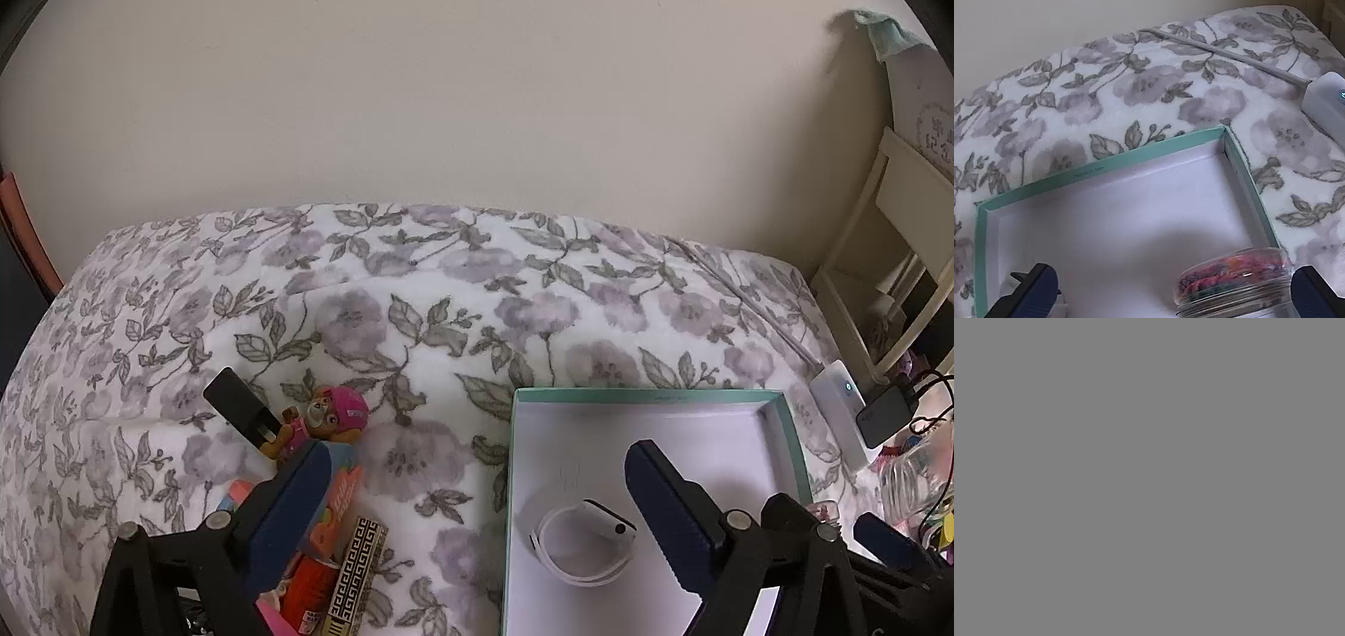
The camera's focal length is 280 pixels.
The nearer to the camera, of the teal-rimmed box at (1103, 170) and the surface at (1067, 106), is the teal-rimmed box at (1103, 170).
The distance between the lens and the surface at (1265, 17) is 34.0 cm.
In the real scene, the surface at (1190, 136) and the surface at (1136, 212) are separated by 7.2 cm, point to point.
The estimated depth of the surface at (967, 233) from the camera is 24.6 cm.
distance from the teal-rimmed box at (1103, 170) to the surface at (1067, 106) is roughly 12.3 cm
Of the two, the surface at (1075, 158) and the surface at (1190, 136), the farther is the surface at (1075, 158).
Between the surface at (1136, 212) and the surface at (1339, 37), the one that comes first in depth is the surface at (1136, 212).
